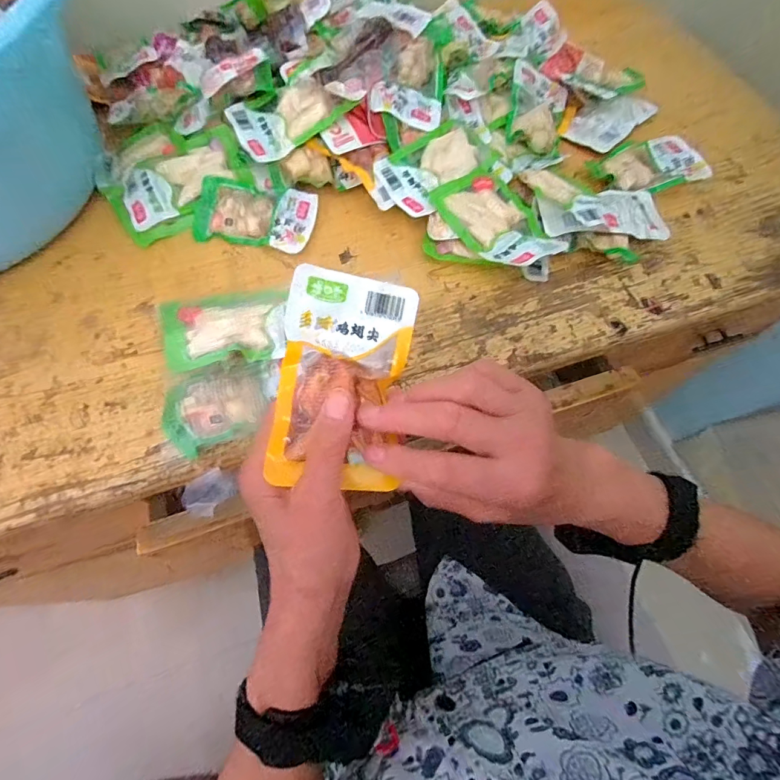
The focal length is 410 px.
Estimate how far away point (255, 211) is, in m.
0.433
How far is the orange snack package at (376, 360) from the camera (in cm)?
25.9
